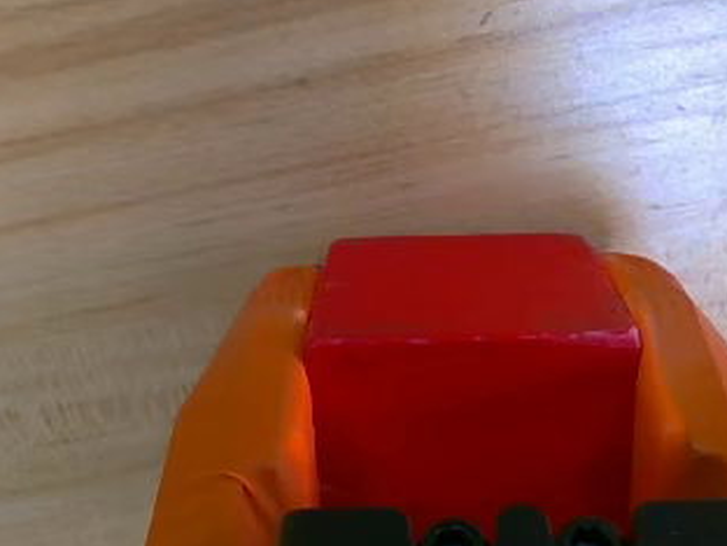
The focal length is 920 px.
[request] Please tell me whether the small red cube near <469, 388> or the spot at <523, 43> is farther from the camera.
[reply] The spot at <523, 43>
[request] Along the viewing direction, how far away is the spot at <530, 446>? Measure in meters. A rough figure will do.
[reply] Approximately 0.11 meters
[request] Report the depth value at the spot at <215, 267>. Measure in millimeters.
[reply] Approximately 155 millimeters
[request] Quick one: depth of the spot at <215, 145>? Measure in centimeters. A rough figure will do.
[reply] Approximately 15 centimeters
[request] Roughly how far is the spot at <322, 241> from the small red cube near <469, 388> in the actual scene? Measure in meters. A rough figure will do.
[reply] Approximately 0.05 meters
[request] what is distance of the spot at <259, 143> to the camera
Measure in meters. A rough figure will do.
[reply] Approximately 0.15 meters
